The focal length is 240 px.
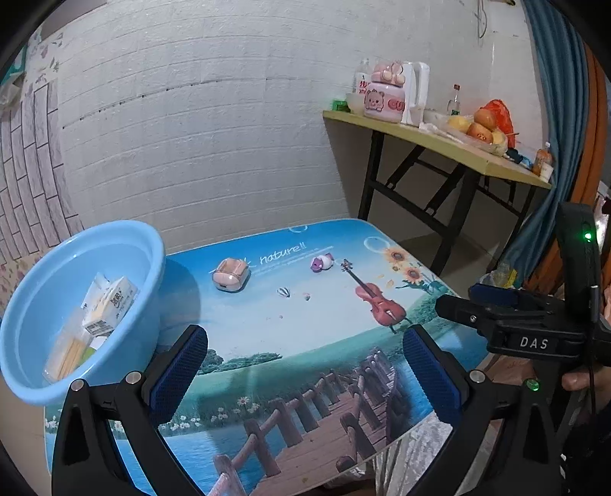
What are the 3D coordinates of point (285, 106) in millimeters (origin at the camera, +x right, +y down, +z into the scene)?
(-63, -485, 634)

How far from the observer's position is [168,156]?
1.903 feet

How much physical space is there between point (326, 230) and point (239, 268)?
0.639 feet

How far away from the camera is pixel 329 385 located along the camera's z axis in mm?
195

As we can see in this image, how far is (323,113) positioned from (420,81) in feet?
1.146

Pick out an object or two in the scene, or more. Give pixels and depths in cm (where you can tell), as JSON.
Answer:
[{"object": "blue curtain", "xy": [553, 152]}, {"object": "picture-printed table", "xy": [305, 366], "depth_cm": 21.2}, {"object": "light blue basin", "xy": [152, 244], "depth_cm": 20.1}, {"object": "pink case", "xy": [230, 274], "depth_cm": 27.6}, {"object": "small purple-and-white toy", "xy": [322, 263], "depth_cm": 32.1}, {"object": "tissue pack", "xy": [111, 301], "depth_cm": 14.0}]

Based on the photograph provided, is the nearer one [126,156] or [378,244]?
[378,244]

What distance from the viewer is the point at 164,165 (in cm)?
58.9

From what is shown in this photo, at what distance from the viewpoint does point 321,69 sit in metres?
0.584

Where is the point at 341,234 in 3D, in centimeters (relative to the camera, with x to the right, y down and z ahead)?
(6.6, -4.4, 41.8)

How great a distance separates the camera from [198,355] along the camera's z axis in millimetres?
93

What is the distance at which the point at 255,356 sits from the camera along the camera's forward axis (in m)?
0.217

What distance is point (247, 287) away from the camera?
0.297 meters

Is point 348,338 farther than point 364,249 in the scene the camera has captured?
No

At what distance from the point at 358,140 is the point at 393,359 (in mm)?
819

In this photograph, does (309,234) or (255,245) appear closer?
(255,245)

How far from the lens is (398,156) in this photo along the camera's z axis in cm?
88.9

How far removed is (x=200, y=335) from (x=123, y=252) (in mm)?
244
